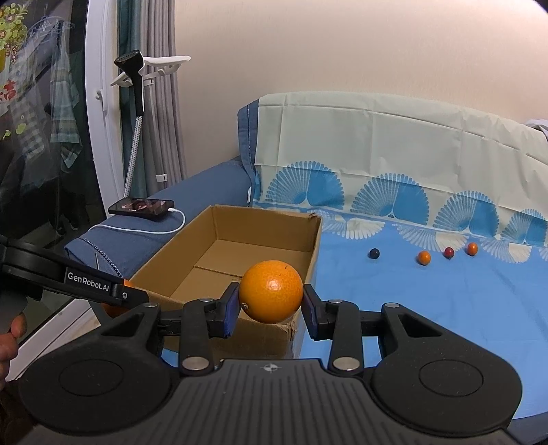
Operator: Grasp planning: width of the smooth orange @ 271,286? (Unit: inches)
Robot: 1.3 inches
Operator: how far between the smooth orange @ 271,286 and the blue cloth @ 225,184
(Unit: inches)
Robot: 27.3 inches
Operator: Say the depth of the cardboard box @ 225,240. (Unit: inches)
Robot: 26.9 inches
